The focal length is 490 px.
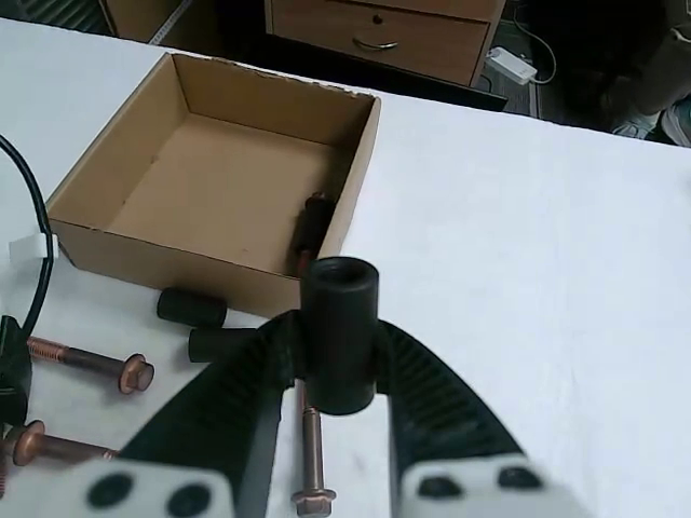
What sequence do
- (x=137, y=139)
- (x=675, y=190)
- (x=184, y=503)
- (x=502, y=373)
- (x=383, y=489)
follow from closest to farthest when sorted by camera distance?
1. (x=184, y=503)
2. (x=383, y=489)
3. (x=502, y=373)
4. (x=137, y=139)
5. (x=675, y=190)

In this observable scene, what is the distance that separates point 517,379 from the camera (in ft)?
0.906

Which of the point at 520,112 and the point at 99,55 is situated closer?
the point at 99,55

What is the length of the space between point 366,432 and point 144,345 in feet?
0.427

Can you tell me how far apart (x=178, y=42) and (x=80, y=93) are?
3.408 feet

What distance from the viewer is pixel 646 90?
1.273m

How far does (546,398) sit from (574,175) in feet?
0.606

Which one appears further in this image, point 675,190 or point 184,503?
point 675,190

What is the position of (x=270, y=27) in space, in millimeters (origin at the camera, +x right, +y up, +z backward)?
(-200, 547, -1153)

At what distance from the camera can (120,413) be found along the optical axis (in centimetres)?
24.8

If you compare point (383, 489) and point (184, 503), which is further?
point (383, 489)

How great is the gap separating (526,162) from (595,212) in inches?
2.47

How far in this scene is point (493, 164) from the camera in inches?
14.69

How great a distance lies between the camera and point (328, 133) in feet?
1.167

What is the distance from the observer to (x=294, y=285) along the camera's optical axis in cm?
24.7

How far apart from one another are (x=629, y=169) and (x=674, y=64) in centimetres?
101.3

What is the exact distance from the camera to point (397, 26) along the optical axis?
1098 millimetres

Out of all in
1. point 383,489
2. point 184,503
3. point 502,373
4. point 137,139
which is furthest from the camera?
point 137,139

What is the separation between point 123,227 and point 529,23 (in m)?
1.950

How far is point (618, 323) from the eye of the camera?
30.2 cm

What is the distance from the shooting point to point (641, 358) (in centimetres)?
28.9

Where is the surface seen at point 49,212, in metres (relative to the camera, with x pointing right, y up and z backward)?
(-0.159, 0.025, -0.254)

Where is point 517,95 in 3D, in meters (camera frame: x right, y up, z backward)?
(0.525, 0.530, -1.579)
